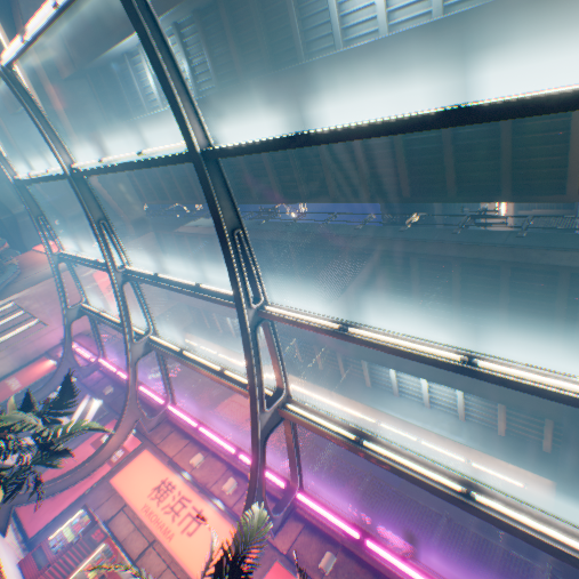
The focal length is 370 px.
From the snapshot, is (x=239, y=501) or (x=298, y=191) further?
(x=298, y=191)

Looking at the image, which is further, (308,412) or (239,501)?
(239,501)

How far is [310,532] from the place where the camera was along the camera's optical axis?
1072 centimetres

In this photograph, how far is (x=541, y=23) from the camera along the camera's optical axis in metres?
7.93

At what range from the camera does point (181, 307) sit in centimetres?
3247

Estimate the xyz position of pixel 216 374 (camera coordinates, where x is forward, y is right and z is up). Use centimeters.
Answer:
(1172, -227, -265)

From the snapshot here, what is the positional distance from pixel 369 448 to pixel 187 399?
11374 mm

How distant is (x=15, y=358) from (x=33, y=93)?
1722cm

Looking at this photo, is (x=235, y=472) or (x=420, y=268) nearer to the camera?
(x=235, y=472)

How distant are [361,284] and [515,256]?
281 inches

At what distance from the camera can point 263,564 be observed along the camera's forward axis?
10371mm

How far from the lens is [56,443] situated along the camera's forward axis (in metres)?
8.04

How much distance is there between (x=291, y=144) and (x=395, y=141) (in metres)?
9.04

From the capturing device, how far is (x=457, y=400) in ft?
56.8

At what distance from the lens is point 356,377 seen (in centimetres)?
2215

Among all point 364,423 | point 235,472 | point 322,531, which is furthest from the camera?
point 364,423

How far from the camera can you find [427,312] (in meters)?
16.3

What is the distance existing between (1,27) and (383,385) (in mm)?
31402

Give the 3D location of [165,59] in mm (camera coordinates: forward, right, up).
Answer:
(6167, -2092, 3896)

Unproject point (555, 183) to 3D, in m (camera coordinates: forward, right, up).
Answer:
(10.86, 8.24, 3.29)

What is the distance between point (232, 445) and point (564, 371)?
11699 millimetres

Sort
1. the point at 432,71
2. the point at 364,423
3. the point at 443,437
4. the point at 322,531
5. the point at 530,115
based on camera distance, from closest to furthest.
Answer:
1. the point at 530,115
2. the point at 432,71
3. the point at 322,531
4. the point at 443,437
5. the point at 364,423

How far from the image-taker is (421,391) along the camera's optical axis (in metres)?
18.6
